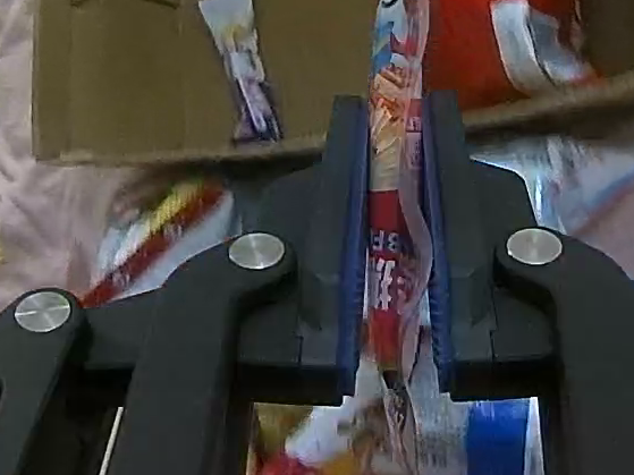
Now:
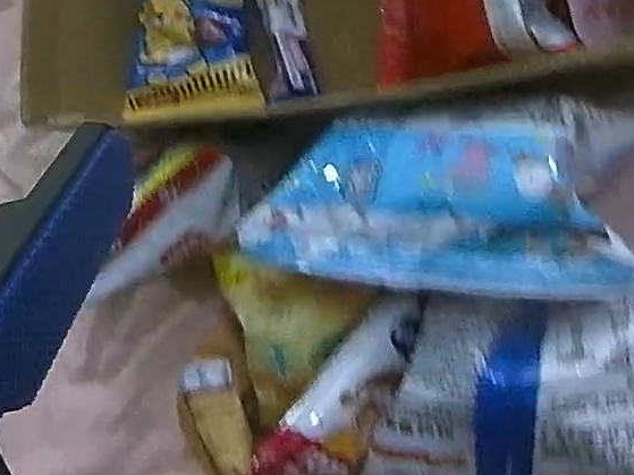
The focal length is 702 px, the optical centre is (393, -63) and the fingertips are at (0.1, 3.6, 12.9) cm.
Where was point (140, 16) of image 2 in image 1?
[148, 53]
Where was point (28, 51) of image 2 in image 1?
[40, 86]
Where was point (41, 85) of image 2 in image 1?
[52, 120]
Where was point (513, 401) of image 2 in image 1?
[503, 431]
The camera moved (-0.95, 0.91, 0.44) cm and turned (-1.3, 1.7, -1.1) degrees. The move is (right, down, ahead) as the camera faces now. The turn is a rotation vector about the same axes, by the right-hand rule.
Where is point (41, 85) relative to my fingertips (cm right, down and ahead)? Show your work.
In image 1: (52, 120)
Lens distortion: too large to triangulate
Depth by eye ≈ 28.8 cm
Right of the camera ≈ -16.2 cm
Down from the camera ≈ 6.8 cm
From the fingertips = (right, down, depth) - fingertips = (-16.2, 6.8, 28.8) - (0.1, 3.6, 12.9) = (-16.3, 3.2, 15.9) cm
Between the fingers? no
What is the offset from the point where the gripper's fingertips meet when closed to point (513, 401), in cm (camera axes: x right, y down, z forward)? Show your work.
In image 1: (503, 431)
Lens distortion: noticeable, but triangulation still works here
With the camera's turn undone = (503, 431) rotated by (1.3, -1.7, 1.1) degrees = (471, 407)
Shift in x = 471 - 513 = -42 px
Pixels from centre = 471 - 393 = 78 px
Depth = (focal length * move right - pixels from centre * move ahead) / shift = (702 * (-0.95) - 78 * 0.44) / (-42) = (-666.9 - 34.32) / (-42) = -701.22 / (-42) = 16.7 cm
Right of the camera ≈ 3.5 cm
Down from the camera ≈ 13.3 cm
From the fingertips = (right, down, depth) - fingertips = (3.5, 13.3, 16.7) - (0.1, 3.6, 12.9) = (3.4, 9.7, 3.8) cm
Between the fingers? no
